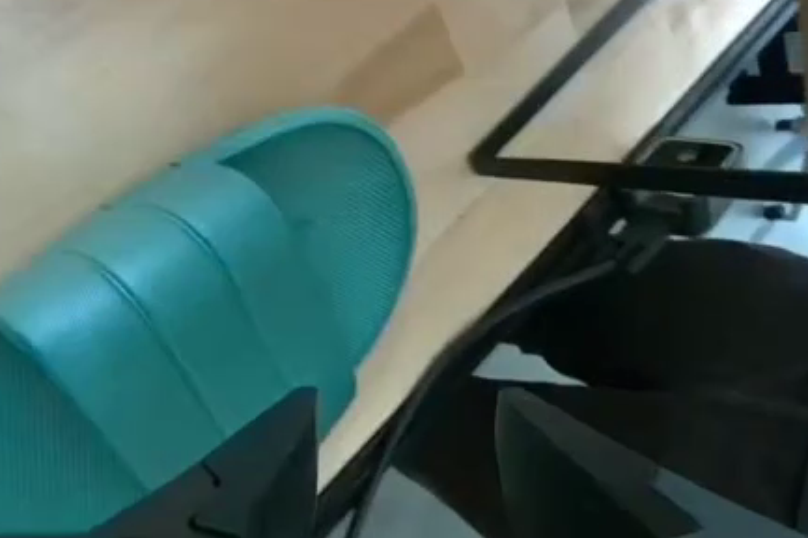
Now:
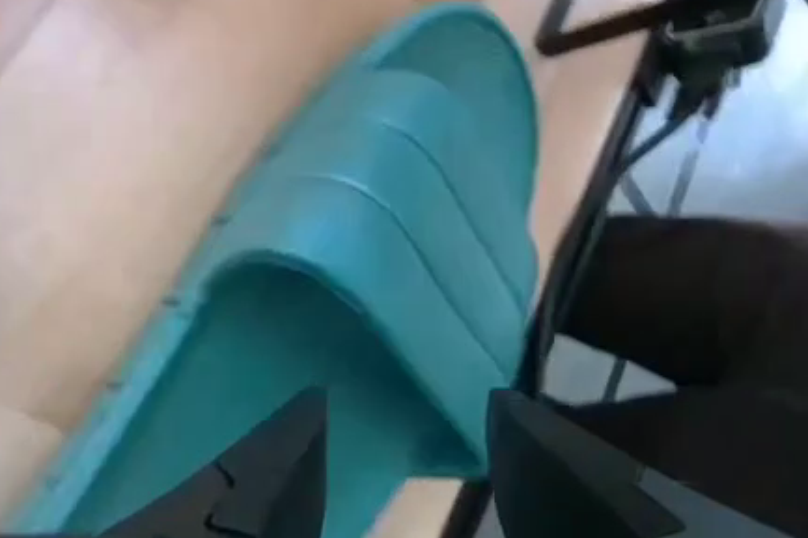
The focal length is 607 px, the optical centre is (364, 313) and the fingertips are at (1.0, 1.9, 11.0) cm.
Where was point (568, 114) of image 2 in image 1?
[488, 233]
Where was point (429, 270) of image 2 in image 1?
[192, 394]
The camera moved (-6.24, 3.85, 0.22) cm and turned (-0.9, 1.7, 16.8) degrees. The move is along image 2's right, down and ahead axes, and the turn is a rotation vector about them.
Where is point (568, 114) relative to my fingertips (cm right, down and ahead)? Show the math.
Match in image 1: (488, 233)
Lens distortion: small
Without the rotation = (488, 233) rotated by (0.9, -1.7, -16.8) degrees = (440, 194)
Disparity in x = 440 - 568 = -128 px
Pixels from centre = 440 - 364 = 76 px
Depth = (focal length · move right - pixels from centre · move ahead) / disparity = (607 · (-6.24) - 76 · 0.22) / (-128) = (-3787.68 - 16.72) / (-128) = -3804.4 / (-128) = 29.7 cm
Right of the camera = (x - centre x) · depth / focal length = (568 - 364) · 29.7 / 607 = 10.0 cm
Down from the camera = (y - centre y) · depth / focal length = (114 - 313) · 29.7 / 607 = -9.7 cm
Offset = (right, down, depth) - fingertips = (10.0, -9.7, 29.7) - (1.0, 1.9, 11.0) = (9.0, -11.6, 18.7) cm
If I closed now, would that point be between the fingertips? no
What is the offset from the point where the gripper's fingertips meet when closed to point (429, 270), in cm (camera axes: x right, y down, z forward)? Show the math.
Match in image 1: (192, 394)
Lens distortion: small
Without the rotation = (192, 394) rotated by (0.9, -1.7, -16.8) degrees = (203, 434)
Disparity in x = 203 - 429 = -226 px
Pixels from centre = 203 - 364 = -161 px
Depth = (focal length · move right - pixels from centre · move ahead) / disparity = (607 · (-6.24) - (-161) · 0.22) / (-226) = (-3787.68 - (-35.42)) / (-226) = -3752.26 / (-226) = 16.6 cm
Right of the camera = (x - centre x) · depth / focal length = (429 - 364) · 16.6 / 607 = 1.8 cm
Down from the camera = (y - centre y) · depth / focal length = (270 - 313) · 16.6 / 607 = -1.2 cm
Offset = (right, down, depth) - fingertips = (1.8, -1.2, 16.6) - (1.0, 1.9, 11.0) = (0.8, -3.1, 5.6) cm
If I closed now, would that point be between the fingertips? no
